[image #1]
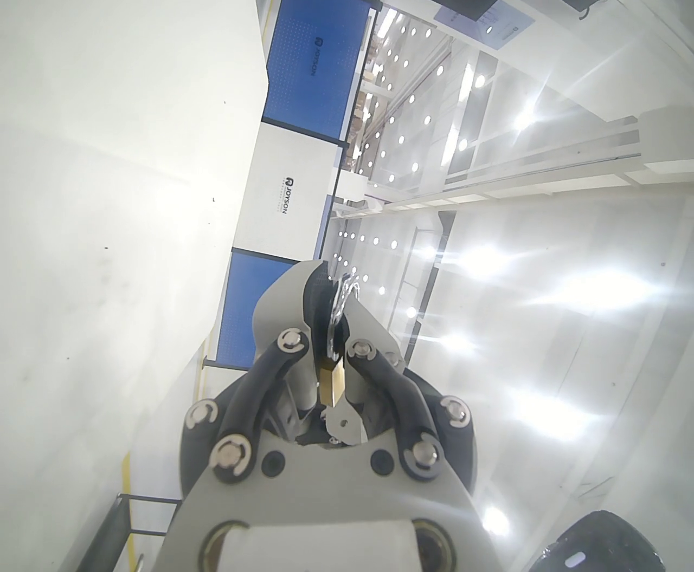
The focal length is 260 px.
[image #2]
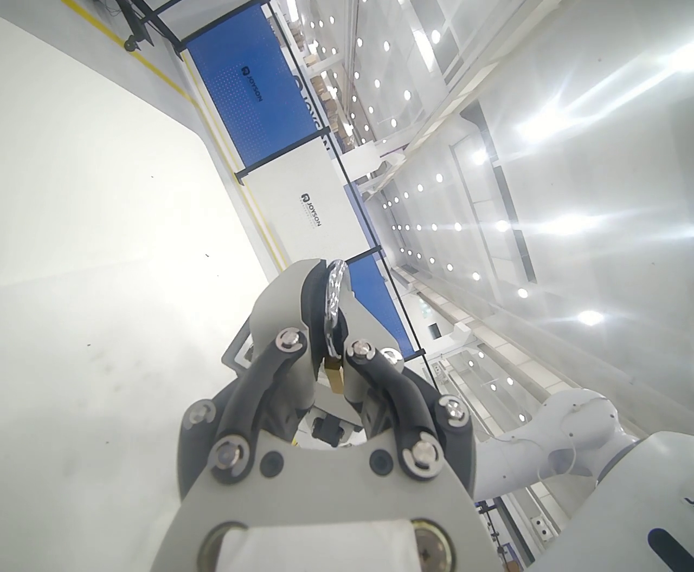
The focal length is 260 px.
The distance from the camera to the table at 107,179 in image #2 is 28 centimetres.
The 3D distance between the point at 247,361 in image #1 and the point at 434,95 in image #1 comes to 583 centimetres.
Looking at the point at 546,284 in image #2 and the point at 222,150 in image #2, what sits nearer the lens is the point at 222,150 in image #2.
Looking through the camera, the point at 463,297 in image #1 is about 373 centimetres away.
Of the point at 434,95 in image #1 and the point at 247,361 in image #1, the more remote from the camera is the point at 434,95 in image #1.
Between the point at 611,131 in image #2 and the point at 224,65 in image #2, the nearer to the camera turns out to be the point at 611,131 in image #2.
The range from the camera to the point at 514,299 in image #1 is 301 centimetres.
